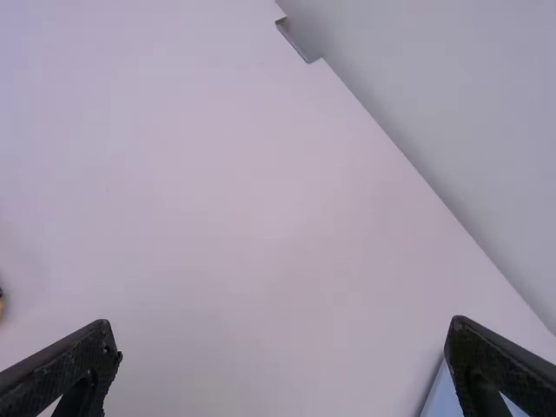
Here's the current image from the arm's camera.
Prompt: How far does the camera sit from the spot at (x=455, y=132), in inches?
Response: roughly 15.9 in

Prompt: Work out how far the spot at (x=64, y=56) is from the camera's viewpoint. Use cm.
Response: roughly 27.1 cm

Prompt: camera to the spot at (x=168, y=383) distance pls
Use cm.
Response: roughly 22.7 cm

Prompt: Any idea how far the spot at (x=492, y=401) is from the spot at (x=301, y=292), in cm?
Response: roughly 22.0 cm

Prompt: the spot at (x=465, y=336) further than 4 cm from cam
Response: yes

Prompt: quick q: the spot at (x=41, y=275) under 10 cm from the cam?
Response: no

